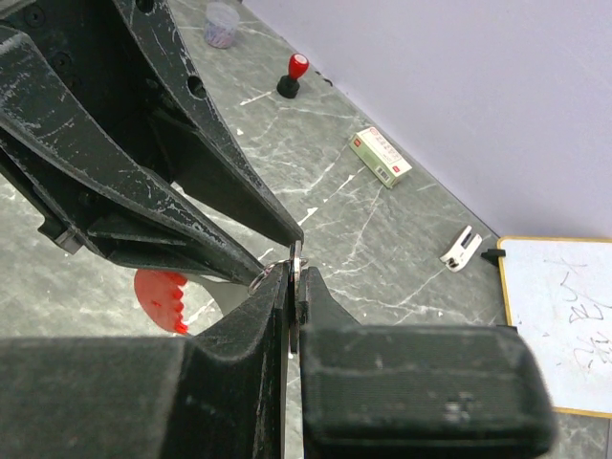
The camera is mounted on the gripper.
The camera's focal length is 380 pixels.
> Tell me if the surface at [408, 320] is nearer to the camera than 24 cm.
no
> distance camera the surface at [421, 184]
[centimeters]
74.2
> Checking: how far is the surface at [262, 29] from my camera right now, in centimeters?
79.2
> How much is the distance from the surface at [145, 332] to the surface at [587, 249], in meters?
0.722
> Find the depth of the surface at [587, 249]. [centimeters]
66.2
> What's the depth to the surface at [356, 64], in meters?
0.758
